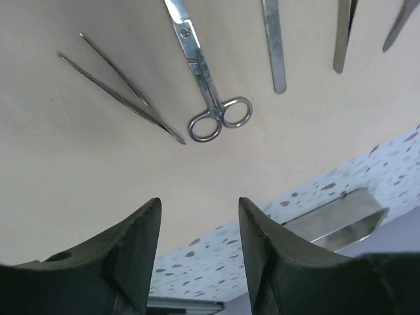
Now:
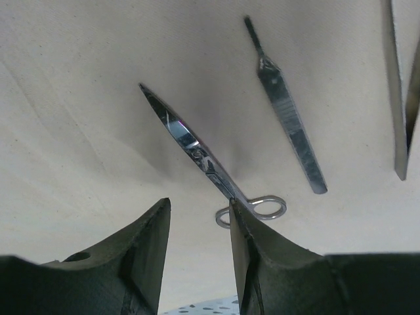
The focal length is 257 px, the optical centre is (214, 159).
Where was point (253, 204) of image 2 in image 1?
[225, 106]
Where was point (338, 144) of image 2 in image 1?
[300, 32]
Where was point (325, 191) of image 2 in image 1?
[284, 90]
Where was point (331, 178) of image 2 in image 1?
[290, 74]
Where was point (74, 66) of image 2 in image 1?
out of view
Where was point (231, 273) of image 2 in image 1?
[192, 209]
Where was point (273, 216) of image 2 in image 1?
[240, 123]
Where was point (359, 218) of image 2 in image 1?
[304, 124]
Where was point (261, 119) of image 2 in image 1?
out of view
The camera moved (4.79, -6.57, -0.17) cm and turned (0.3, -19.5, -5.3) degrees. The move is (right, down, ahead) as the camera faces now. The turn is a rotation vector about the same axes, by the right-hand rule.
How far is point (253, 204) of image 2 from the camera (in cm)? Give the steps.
Match in image 1: (225, 106)
Lens distortion: small
Corrected for the turn = (225, 106) rotated by (-0.3, 19.5, 5.3) degrees = (323, 109)
Parallax in y = 109 − 204 = -95 px
Pixels from centre = 109 − 159 = -50 px
Depth = (focal length × move down − pixels from centre × move ahead) / parallax = (257 × (-6.57) − (-50) × (-0.17)) / (-95) = (-1688.49 − 8.5) / (-95) = -1696.99 / (-95) = 17.9 cm
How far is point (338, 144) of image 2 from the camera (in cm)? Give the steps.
Match in image 1: (300, 32)
Lens distortion: small
Corrected for the turn = (300, 32) rotated by (-0.3, 19.5, 5.3) degrees = (429, 22)
Parallax in y = 22 − 144 = -122 px
Pixels from centre = 22 − 159 = -137 px
Depth = (focal length × move down − pixels from centre × move ahead) / parallax = (257 × (-6.57) − (-137) × (-0.17)) / (-122) = (-1688.49 − 23.29) / (-122) = -1711.78 / (-122) = 14.0 cm
